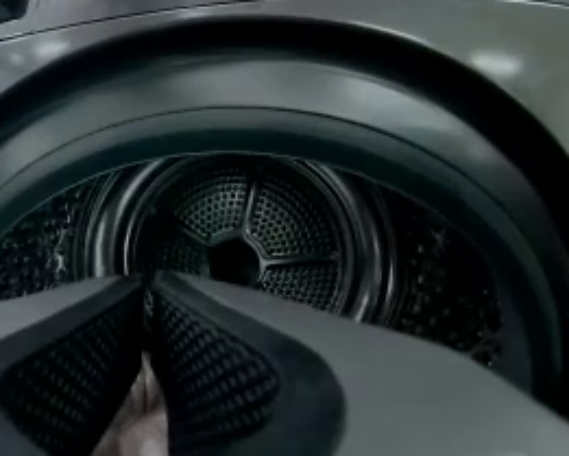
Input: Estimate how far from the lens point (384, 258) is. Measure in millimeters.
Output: 545 millimeters
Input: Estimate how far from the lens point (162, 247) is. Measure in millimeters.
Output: 541 millimeters
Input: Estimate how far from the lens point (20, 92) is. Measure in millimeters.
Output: 109 millimeters
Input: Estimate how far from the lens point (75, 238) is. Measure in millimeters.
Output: 477 millimeters
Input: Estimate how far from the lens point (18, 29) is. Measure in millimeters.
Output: 106 millimeters
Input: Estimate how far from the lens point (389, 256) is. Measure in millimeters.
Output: 541 millimeters
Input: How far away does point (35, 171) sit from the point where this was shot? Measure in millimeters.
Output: 122 millimeters
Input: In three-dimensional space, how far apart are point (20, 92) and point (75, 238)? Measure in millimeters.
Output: 434 millimeters
